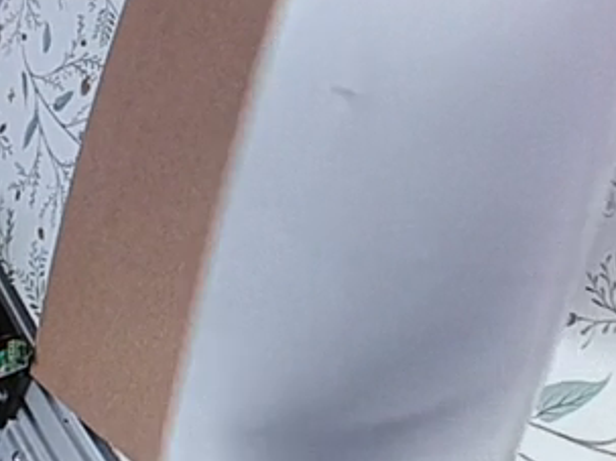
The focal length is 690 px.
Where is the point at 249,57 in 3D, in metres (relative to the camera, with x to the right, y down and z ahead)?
(-0.031, -0.087, 0.346)

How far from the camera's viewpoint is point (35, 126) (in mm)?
463

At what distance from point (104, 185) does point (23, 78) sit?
0.478 ft

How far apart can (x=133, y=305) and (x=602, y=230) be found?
25.4 centimetres

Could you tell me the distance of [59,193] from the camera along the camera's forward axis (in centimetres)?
43.6

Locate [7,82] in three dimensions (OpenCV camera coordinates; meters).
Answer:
(-0.235, -0.109, 0.496)

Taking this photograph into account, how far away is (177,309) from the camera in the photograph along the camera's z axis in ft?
1.183

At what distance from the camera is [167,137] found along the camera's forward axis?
37.6 centimetres

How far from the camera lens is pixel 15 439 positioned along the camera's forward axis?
1.481ft

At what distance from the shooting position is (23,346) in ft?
1.422

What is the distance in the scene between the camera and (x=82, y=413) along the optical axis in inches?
15.95

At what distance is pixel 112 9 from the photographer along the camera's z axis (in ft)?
1.385

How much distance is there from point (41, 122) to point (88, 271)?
0.121m

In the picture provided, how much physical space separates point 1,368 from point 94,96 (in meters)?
0.193

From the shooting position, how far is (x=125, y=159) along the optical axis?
396 mm

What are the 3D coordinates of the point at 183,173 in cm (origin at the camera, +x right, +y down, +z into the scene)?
(-6.6, -3.0, 36.6)
